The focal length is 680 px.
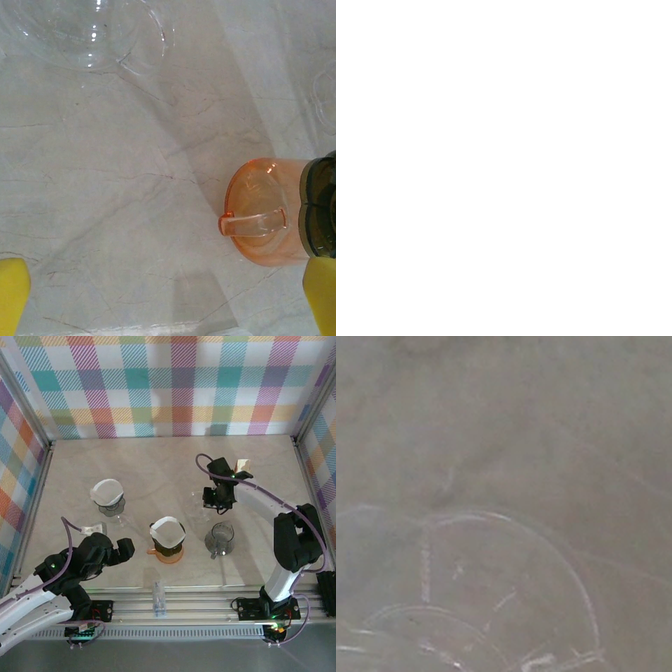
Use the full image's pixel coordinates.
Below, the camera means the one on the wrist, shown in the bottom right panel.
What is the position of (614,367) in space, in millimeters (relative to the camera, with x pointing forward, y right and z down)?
(157, 24, -30)

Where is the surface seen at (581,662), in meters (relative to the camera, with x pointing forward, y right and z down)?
(0.160, 0.019, 0.038)

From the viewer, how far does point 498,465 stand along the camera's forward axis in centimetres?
16.2

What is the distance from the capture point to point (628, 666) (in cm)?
15.8

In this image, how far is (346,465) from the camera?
16.9cm

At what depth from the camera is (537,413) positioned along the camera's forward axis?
160 millimetres

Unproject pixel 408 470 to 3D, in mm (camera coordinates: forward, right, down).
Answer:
(167, -23, -8)

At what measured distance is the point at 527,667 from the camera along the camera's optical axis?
162 mm

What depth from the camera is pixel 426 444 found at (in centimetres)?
16.5

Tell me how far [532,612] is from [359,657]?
4.7cm

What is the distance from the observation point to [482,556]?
0.537 feet

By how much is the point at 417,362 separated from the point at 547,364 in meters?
0.031

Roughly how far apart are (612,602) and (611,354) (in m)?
0.056

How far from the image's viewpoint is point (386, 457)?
167mm

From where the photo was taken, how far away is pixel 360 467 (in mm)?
169

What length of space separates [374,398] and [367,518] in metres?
0.029

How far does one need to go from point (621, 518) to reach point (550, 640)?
1.32 inches
